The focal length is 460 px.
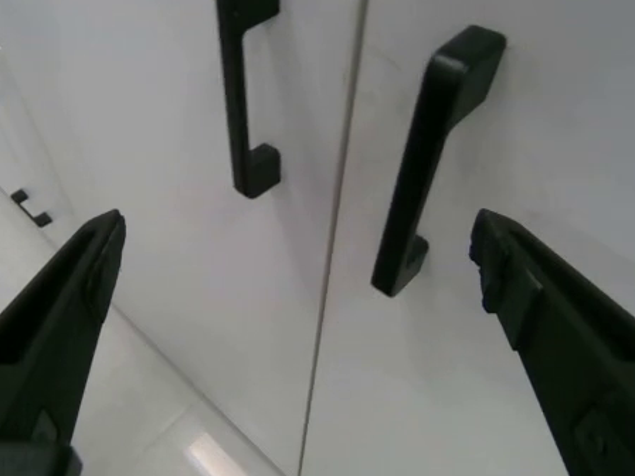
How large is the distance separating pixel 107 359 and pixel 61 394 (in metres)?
0.749

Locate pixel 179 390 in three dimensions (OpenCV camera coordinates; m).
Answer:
(-0.215, 0.236, 0.695)

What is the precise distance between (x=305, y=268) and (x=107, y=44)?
0.599ft

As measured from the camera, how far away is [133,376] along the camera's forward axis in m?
0.717

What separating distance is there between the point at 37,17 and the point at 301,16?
26.8 centimetres

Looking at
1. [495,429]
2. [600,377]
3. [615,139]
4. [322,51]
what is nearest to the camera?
[600,377]

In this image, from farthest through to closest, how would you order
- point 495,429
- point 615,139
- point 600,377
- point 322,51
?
point 495,429, point 322,51, point 615,139, point 600,377

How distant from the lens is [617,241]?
5.60 inches

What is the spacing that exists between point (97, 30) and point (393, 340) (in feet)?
0.830

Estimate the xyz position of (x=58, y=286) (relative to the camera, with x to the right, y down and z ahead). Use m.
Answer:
(-0.051, 0.010, 0.087)

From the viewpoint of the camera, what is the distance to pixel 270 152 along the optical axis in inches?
8.55

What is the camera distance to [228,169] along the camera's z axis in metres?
0.256

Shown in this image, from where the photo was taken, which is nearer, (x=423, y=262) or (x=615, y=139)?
(x=615, y=139)

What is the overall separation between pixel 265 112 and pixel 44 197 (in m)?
0.615

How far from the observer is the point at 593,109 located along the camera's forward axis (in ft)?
0.417

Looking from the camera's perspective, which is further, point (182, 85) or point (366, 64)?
point (182, 85)

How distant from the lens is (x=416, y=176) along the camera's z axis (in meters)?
0.147

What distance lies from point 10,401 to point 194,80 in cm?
19.7

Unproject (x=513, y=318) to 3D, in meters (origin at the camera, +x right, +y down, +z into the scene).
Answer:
(0.043, 0.018, 0.108)

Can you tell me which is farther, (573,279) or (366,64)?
(366,64)

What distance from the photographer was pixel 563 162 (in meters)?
0.140

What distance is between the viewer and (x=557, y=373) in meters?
0.092

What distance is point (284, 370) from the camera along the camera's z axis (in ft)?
1.297
